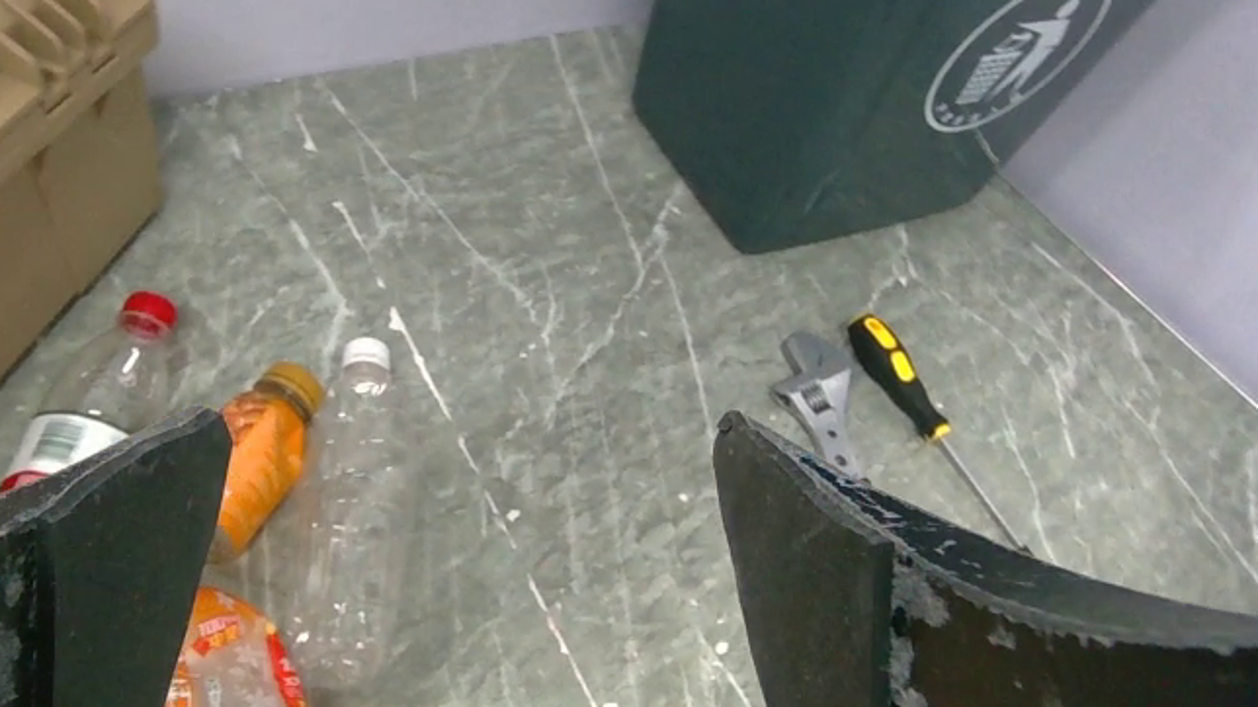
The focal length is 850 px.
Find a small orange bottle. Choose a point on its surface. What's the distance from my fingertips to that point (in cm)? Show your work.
Where the fingertips would meet: at (469, 426), depth ≈ 14.9 cm
Small orange bottle: at (266, 415), depth ≈ 46.9 cm
Forward = object depth - fingertip depth = 46.9 - 14.9 = 32.0 cm
Right of the fingertips ≈ -12.6 cm
Down from the fingertips ≈ 3.1 cm
Distance = √(forward² + right² + down²) = √(32.0² + (-12.6)² + 3.1²) = 34.5 cm
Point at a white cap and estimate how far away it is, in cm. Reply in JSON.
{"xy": [364, 350], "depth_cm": 53.7}
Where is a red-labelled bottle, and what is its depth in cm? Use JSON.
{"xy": [112, 389], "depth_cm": 47.8}
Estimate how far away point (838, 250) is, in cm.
70.1
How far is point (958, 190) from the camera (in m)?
0.710
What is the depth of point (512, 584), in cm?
48.9
